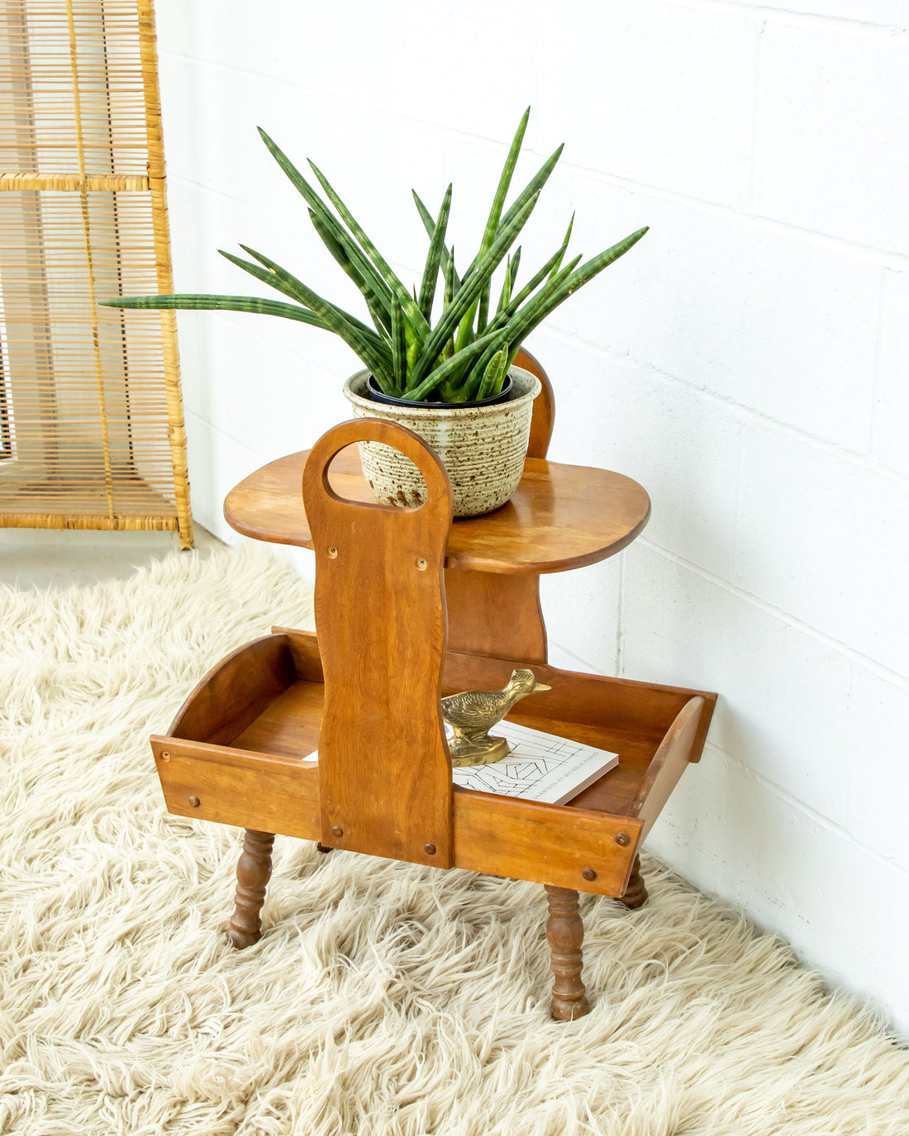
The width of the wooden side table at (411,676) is 0.53 meters.
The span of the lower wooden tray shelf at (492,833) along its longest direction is 0.49 meters.
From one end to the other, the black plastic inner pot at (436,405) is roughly 0.12 meters.
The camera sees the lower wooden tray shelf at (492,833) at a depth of 1.64 meters.
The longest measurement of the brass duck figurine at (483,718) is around 0.11 meters.
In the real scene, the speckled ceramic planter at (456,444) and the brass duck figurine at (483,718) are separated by 0.28 meters, point to point.
